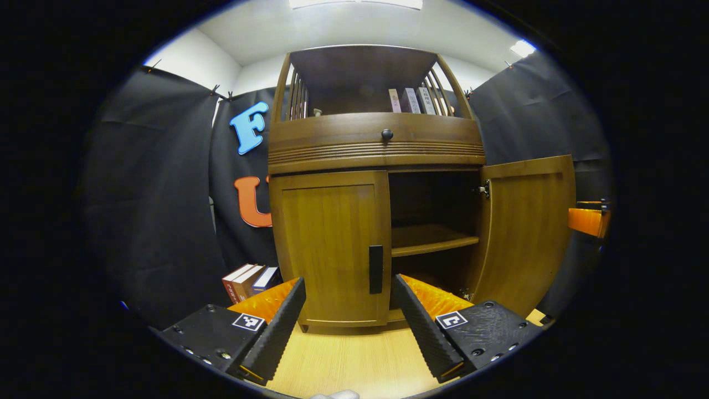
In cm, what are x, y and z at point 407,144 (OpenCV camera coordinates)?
(12.1, -14.1, 35.6)

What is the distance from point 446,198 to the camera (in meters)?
0.585

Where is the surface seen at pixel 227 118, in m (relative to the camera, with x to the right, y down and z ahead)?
(-0.766, -0.581, 0.771)

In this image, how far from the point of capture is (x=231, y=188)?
0.781 m

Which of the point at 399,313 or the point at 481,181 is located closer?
the point at 481,181

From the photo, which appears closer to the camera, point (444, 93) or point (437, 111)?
point (444, 93)

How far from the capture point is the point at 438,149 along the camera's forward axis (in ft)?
1.162

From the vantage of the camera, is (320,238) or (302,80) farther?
(302,80)

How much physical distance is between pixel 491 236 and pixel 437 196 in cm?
36.8

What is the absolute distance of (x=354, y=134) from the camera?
35.9 cm

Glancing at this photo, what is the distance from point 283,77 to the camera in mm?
373

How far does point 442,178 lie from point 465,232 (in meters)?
0.259

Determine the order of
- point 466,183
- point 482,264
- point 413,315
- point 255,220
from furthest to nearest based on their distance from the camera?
point 255,220
point 466,183
point 482,264
point 413,315

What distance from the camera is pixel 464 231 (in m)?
0.452

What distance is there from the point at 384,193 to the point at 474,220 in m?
0.284

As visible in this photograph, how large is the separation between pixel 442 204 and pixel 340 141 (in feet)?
1.599

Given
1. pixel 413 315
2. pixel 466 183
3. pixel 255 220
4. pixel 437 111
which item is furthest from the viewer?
pixel 255 220

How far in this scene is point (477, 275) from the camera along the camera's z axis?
0.355 m

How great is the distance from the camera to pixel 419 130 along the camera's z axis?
0.355m

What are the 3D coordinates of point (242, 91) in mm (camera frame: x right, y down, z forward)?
(-741, -851, 801)

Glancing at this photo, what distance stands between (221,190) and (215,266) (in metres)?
0.458

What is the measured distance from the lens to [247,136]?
30.96 inches

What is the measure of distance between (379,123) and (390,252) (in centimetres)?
32.8
